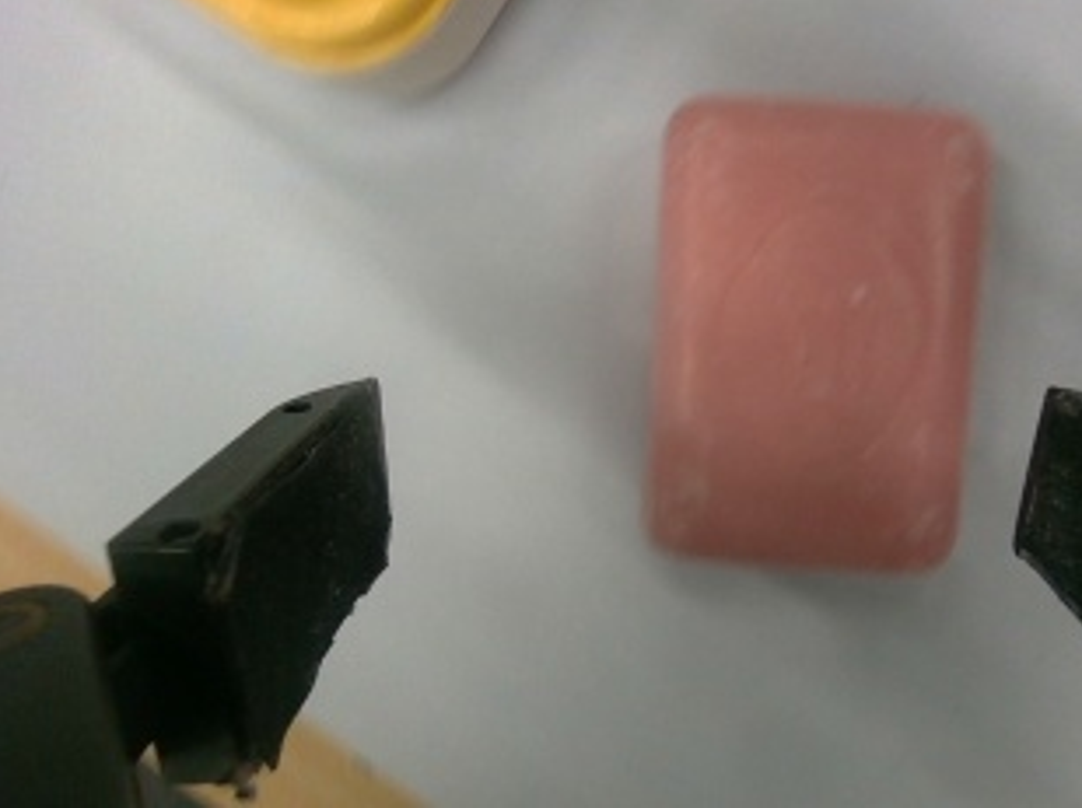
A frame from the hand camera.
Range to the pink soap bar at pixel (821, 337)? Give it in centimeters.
12.3 cm

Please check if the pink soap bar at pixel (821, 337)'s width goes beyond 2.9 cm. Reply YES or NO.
YES

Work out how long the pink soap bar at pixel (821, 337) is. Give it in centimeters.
7.6 cm

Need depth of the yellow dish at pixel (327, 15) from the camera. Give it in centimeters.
11.5 cm

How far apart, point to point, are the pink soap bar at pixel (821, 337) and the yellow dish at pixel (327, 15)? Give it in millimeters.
91 mm

